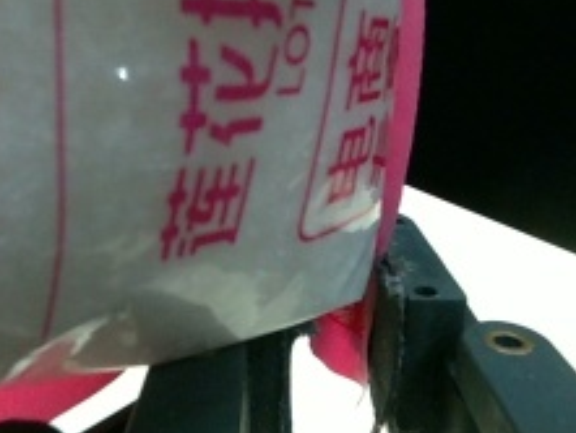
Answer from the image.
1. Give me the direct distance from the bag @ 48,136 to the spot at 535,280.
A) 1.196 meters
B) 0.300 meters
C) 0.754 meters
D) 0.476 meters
B
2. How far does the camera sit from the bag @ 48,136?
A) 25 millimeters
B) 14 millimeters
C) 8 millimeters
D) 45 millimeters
D
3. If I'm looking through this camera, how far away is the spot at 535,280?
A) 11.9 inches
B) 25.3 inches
A
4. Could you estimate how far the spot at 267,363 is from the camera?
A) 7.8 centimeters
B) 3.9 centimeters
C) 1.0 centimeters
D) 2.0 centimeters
A
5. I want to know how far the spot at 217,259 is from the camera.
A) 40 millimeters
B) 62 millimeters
B
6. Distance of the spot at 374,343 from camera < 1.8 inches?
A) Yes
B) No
B
